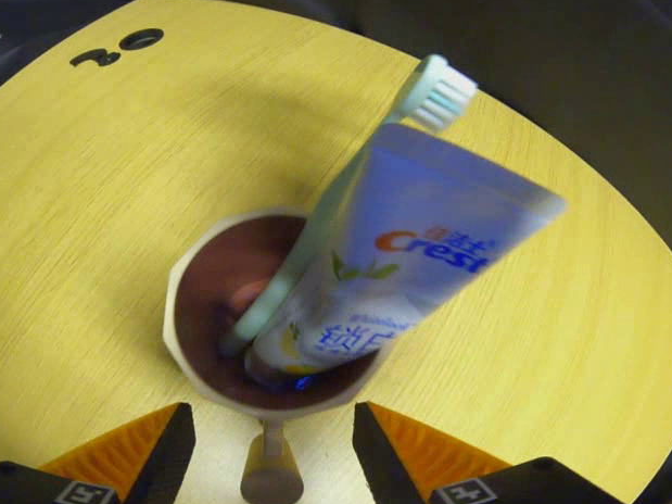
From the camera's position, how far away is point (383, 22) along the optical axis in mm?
304

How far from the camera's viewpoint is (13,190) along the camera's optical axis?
20.4 centimetres

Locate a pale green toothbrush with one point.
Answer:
(334, 203)

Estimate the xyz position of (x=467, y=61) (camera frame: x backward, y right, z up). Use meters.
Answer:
(-0.301, 0.150, 0.224)

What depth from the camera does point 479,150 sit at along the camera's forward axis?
29.7cm

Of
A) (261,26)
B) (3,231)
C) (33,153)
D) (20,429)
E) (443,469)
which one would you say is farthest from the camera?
(261,26)

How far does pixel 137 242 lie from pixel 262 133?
139 mm

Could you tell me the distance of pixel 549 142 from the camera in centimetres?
32.6

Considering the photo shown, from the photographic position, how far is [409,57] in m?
0.337

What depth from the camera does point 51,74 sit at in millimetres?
258

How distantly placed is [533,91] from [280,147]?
0.892 feet

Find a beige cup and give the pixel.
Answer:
[212,285]

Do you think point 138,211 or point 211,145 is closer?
point 138,211

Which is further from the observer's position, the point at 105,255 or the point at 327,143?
the point at 327,143

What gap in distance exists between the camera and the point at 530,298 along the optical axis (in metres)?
0.251

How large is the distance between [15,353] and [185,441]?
0.592ft

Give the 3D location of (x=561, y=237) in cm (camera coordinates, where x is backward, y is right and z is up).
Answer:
(-28.0, 21.5, 1.6)

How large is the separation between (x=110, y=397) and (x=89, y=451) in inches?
4.79

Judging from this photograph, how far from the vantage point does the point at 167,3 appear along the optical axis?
33.0 cm
